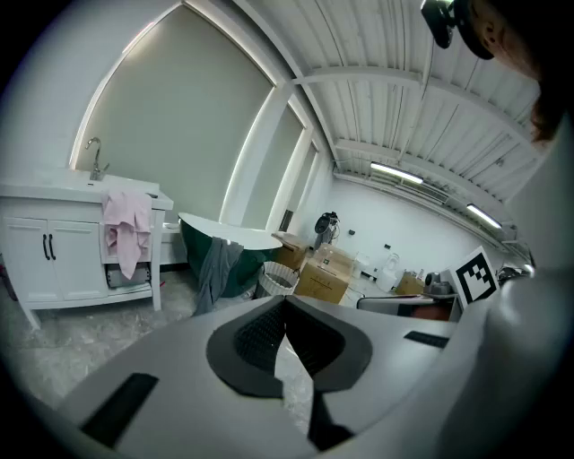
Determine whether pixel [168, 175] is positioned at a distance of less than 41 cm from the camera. No
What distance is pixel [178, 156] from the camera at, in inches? The camera is 36.8 in from pixel [178, 156].
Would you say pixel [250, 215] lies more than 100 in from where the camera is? No
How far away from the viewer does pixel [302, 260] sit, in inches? I'd say 89.9 in.
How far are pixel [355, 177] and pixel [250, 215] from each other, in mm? approx 3295 mm
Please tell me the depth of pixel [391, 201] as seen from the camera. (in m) I'd say 3.314 m.
